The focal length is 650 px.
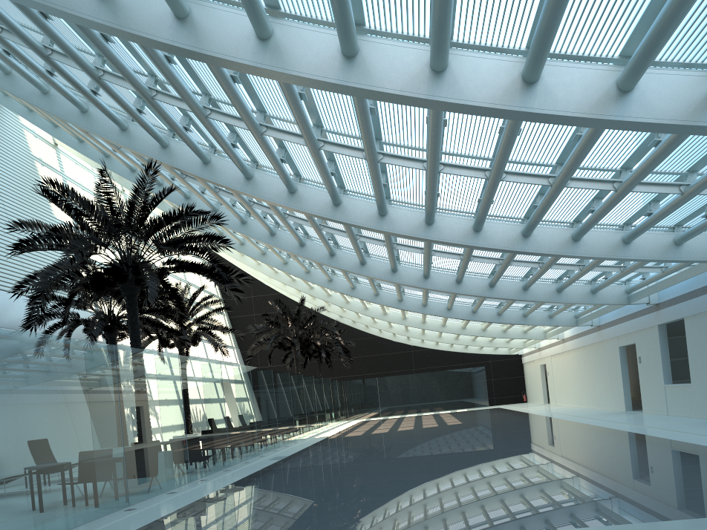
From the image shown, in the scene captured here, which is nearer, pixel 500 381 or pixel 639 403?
pixel 639 403

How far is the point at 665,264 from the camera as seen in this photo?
621 inches

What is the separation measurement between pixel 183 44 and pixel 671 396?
52.4ft

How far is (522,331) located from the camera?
3052cm

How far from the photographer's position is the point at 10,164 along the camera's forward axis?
2349 centimetres

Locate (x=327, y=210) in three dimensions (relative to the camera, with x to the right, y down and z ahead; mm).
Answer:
(-532, -1070, 13556)

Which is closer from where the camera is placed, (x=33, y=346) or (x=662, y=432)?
(x=33, y=346)

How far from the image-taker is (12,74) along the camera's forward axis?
1483 cm

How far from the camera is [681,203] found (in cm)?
1023

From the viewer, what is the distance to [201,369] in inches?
574

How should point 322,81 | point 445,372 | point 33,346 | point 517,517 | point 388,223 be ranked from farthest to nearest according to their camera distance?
point 445,372 → point 388,223 → point 33,346 → point 322,81 → point 517,517

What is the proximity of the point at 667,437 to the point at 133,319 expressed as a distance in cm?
1144

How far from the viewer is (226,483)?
483 inches

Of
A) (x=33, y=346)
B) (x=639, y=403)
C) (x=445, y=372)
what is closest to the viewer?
(x=33, y=346)

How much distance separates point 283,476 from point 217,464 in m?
2.63

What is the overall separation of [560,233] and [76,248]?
9227mm

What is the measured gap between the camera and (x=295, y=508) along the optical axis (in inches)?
330

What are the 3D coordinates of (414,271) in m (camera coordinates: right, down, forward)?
(1.80, 0.20, 19.29)

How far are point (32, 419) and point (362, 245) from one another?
36.9 feet

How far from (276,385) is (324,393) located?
11.2 meters

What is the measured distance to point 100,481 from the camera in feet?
30.4

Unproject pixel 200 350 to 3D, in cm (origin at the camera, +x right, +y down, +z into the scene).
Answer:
(-857, 477, 3616)

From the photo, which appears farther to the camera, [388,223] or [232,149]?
[388,223]
